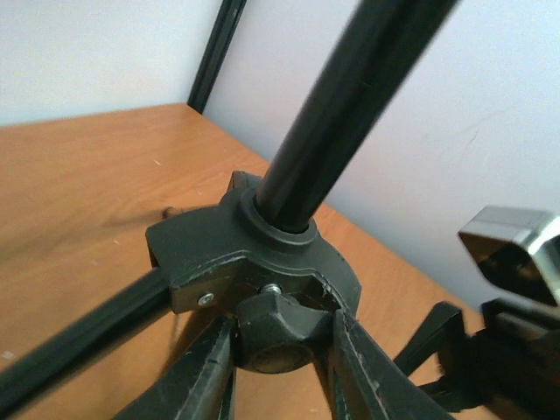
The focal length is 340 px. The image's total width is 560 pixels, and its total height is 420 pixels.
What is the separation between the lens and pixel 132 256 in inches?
13.89

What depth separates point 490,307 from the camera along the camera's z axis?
21.1 centimetres

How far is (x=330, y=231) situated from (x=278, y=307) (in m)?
0.497

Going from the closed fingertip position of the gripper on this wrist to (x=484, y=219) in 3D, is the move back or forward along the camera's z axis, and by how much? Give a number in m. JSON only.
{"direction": "forward", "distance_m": 0.080}

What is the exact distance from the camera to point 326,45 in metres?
0.595

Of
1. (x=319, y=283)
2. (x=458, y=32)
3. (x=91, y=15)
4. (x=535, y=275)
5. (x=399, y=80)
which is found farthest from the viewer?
(x=458, y=32)

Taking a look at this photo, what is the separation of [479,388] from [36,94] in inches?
21.55

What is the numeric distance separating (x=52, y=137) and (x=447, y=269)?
66.1 cm

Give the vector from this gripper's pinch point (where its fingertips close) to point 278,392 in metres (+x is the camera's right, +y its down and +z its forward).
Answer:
(0.000, 0.133, 0.219)

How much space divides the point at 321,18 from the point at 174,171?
36.3 cm

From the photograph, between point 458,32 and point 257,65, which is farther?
point 257,65

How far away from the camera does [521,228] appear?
153mm

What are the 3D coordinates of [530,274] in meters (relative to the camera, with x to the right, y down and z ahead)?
(0.115, 0.029, 0.154)

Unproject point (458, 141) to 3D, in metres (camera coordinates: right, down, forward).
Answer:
(0.293, -0.113, 0.551)

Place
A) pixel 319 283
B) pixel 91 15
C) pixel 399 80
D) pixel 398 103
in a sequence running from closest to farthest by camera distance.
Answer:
1. pixel 399 80
2. pixel 319 283
3. pixel 91 15
4. pixel 398 103

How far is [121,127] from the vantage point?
52.2 cm

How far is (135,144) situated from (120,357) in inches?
12.88

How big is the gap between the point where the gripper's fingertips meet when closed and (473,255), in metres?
0.135

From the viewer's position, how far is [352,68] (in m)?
0.075

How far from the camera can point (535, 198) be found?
53.0 cm

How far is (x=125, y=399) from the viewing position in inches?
9.98

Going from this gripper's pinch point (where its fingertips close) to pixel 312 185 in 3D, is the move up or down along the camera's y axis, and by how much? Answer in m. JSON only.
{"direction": "up", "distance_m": 0.042}

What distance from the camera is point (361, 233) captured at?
0.617 m

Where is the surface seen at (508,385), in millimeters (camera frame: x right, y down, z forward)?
(134, 101, 196)

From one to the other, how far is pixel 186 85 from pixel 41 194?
0.405 m

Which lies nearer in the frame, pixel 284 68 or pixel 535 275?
pixel 535 275
